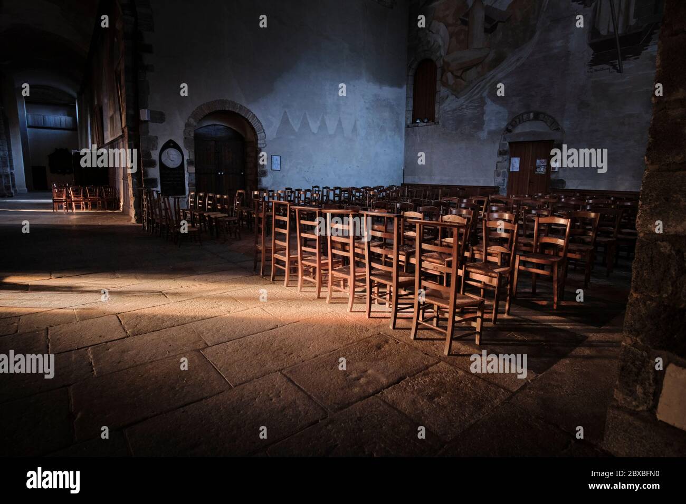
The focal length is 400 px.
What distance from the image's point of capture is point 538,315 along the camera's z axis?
140 inches

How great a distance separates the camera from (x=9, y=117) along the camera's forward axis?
65.9ft

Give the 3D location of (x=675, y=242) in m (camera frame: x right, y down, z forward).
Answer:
(1.28, -0.04, 1.56)

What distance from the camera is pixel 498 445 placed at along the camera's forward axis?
183 cm

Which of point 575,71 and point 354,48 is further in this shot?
point 354,48

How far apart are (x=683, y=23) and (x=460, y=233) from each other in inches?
67.0

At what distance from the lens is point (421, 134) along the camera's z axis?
44.0 ft

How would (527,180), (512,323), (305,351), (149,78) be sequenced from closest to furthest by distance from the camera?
(305,351)
(512,323)
(149,78)
(527,180)

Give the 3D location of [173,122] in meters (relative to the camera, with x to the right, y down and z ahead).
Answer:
(-3.95, -3.03, 9.41)

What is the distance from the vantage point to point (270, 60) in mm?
10773

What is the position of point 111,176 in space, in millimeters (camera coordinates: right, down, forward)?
(-8076, -2643, 14086)

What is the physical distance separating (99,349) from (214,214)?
4.60 m

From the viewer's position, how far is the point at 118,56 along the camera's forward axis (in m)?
9.54

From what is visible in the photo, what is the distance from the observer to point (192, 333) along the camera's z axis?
9.93 feet

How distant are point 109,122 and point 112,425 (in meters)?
12.8

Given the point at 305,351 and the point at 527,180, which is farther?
the point at 527,180

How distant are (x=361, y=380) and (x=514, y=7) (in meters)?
11.9

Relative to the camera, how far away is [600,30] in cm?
938

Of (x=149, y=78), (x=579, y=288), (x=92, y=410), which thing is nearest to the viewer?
(x=92, y=410)

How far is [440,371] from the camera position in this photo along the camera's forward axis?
2.50m

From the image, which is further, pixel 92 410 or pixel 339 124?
pixel 339 124

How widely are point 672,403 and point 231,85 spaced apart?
10.7 metres

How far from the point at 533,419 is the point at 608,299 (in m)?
2.64
